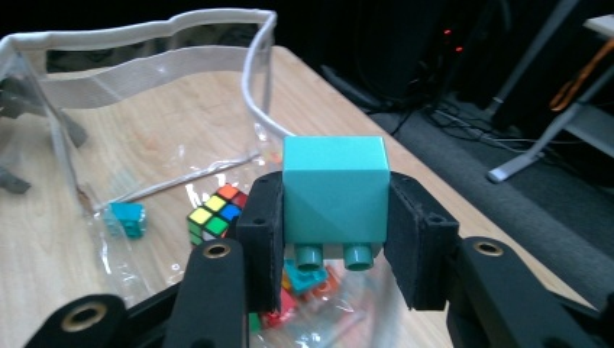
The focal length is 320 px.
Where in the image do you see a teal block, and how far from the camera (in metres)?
[335,192], 0.091 metres

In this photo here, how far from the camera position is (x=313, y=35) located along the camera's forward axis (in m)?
1.65

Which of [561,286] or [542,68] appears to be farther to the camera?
[542,68]

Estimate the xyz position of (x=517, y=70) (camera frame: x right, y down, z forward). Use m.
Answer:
(1.266, -0.622, 1.876)

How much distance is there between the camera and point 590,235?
1.44 meters

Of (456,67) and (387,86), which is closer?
(456,67)

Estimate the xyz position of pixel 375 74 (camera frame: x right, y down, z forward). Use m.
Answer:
(0.375, -0.538, 1.707)

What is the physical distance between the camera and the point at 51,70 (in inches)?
7.58

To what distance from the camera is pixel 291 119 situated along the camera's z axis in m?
0.51

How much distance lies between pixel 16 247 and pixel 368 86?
1.66 metres

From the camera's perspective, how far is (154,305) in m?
0.06

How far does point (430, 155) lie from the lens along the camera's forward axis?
163.1 cm

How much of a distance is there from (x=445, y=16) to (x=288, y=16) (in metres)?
0.83

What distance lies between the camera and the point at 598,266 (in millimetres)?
1323

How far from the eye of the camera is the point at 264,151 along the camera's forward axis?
0.44 m

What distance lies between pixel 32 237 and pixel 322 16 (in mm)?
1551

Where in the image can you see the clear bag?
(152, 109)

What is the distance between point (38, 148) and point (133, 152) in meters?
0.11

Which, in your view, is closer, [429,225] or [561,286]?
[429,225]
